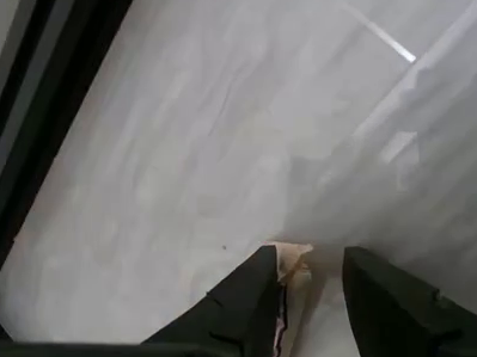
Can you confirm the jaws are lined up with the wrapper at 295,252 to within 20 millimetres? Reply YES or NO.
YES.

